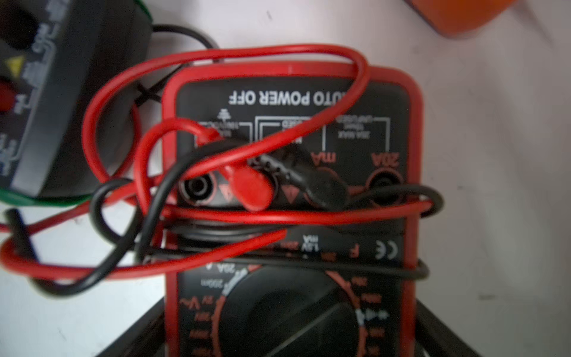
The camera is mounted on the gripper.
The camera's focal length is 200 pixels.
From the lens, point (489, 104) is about 9.2cm away.
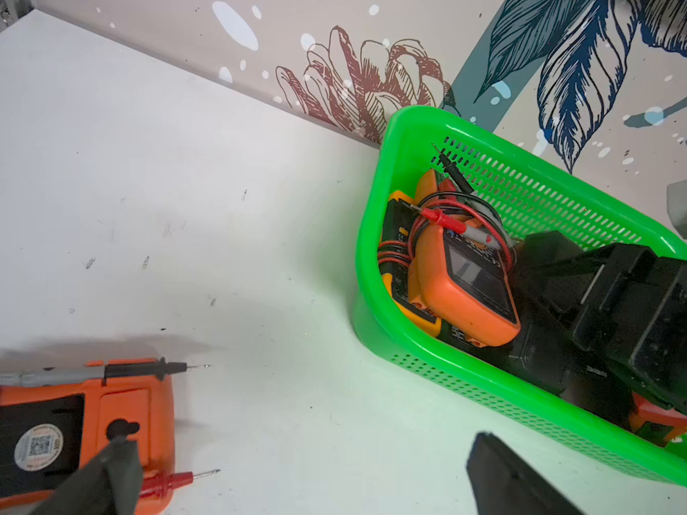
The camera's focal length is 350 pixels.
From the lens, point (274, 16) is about 41.1cm away.
